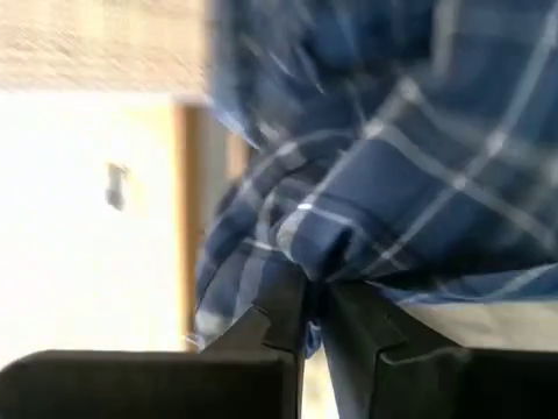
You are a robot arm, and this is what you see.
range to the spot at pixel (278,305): 7.4 cm
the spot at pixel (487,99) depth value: 11.8 cm
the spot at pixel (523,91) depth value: 11.6 cm
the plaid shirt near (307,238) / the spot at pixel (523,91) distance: 8.2 cm
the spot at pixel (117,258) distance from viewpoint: 41.6 cm
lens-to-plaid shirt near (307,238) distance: 10.6 cm
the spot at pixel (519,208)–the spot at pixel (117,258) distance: 39.7 cm
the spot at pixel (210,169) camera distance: 32.8 cm
